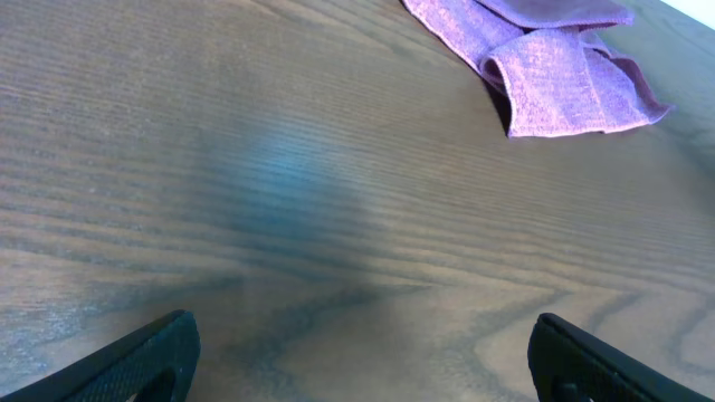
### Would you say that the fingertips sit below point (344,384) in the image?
no

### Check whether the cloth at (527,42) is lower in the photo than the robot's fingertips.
no

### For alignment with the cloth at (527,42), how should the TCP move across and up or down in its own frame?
15.0 centimetres to the right / 5.8 centimetres up

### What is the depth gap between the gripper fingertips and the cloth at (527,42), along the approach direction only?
28.1 centimetres

